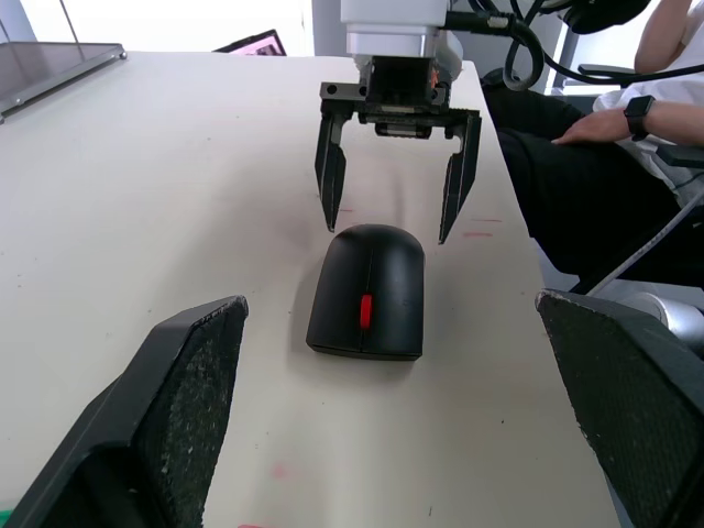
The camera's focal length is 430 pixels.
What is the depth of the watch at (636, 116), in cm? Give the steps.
Physical size: about 7.9 cm
Opposite edges: (632, 137), (641, 97)
Apparent size = sqrt((641 - 632)^2 + (137 - 97)^2) = 41 px
Distance = focal length * physical size / apparent size = 430 * 7.9 / 41 = 82.9 cm
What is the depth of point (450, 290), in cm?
26.3
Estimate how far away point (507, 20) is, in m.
0.216
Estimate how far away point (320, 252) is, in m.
0.294
